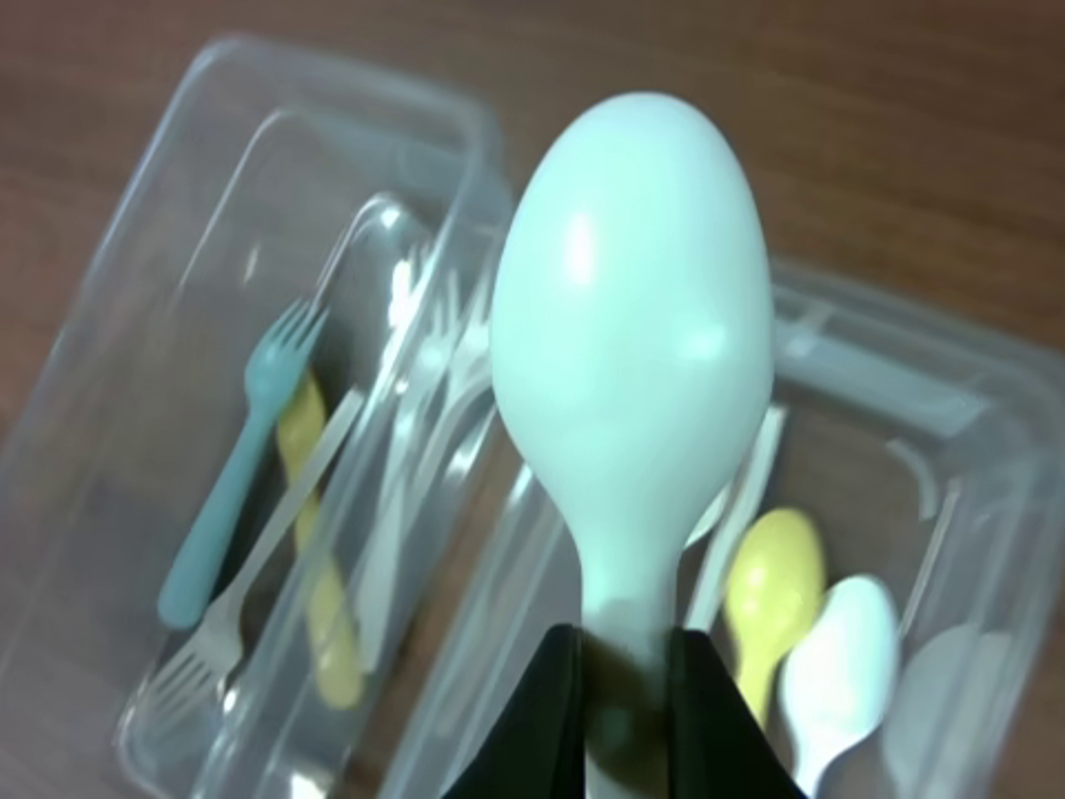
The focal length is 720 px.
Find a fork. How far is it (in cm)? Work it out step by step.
Position in the image: (287, 342)
Endpoints: (168, 624), (302, 302)
Size in pixels = sqrt((302 - 168)^2 + (624 - 302)^2) = 349 px
Actual size: about 15.4 cm
Depth = focal length * actual size / size in pixels = 720 * 15.4 / 349 = 31.8 cm
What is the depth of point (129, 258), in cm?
37.0
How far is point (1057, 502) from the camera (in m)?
0.175
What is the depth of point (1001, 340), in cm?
27.2
